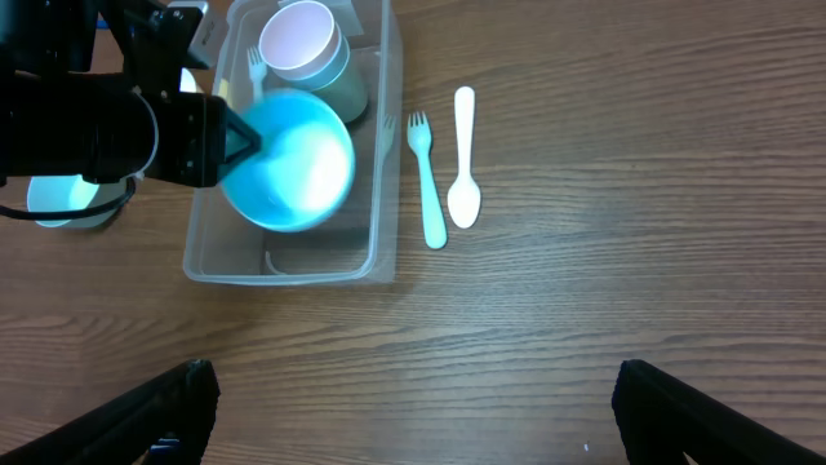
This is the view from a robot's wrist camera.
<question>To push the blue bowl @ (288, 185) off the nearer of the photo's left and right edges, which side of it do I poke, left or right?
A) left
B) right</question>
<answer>B) right</answer>
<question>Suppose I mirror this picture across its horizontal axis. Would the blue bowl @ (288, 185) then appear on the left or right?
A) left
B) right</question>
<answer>A) left</answer>
